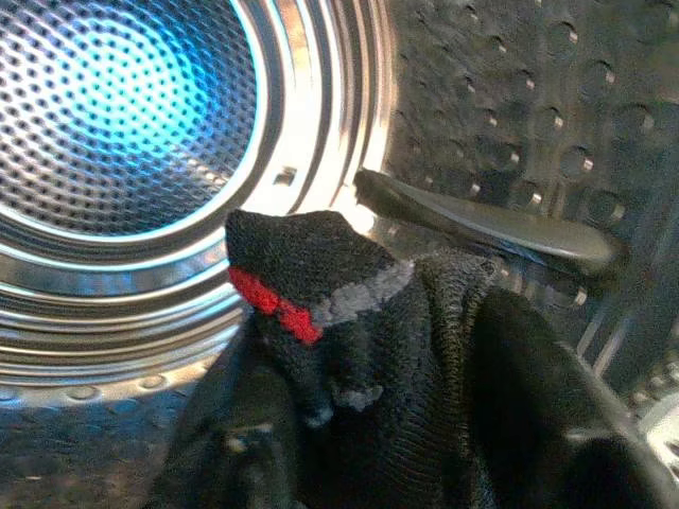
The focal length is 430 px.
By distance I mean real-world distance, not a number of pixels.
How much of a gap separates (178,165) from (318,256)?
0.463 meters

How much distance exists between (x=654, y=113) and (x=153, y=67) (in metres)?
0.440

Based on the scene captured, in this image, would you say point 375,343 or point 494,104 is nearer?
point 375,343

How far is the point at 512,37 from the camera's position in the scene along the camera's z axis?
1.107ft

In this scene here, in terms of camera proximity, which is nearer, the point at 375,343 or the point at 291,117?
the point at 375,343

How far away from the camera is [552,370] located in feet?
0.208

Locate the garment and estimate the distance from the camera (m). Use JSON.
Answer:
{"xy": [425, 371], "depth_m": 0.071}

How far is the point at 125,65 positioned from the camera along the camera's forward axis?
1.427ft

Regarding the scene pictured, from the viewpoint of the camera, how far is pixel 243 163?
20.37 inches

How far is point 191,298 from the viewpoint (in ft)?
1.597

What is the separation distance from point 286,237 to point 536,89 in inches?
12.92

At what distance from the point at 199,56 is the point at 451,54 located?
264 mm

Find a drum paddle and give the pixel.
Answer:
(499, 228)

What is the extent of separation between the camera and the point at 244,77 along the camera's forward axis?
1.619 feet

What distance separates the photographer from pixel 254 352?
0.066 m

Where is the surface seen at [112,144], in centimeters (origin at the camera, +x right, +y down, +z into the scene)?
(-24.1, -11.4, 45.1)

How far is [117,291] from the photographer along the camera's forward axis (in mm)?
461

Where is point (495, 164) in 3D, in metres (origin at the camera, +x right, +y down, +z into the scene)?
(0.139, -0.080, 0.393)
